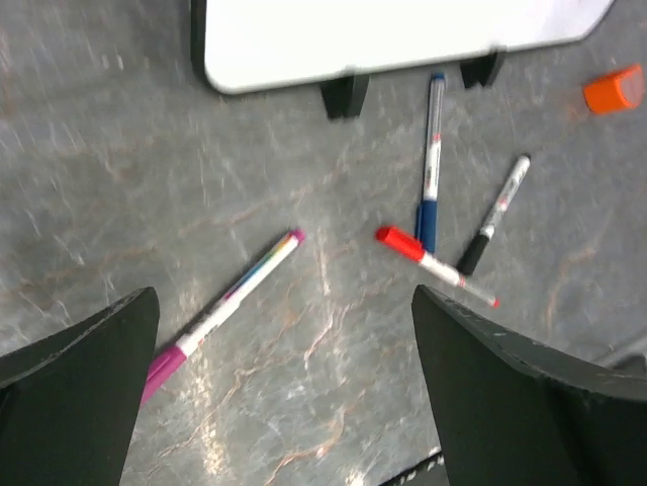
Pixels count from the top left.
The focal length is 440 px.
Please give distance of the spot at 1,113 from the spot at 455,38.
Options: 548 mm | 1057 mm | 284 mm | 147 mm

284 mm

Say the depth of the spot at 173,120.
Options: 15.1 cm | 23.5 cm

23.5 cm

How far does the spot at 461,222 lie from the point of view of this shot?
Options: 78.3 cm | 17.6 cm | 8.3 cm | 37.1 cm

37.1 cm

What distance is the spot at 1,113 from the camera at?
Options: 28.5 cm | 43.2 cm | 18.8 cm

18.8 cm

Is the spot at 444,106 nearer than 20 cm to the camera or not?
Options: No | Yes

No

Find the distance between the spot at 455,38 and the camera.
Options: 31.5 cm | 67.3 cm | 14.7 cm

31.5 cm

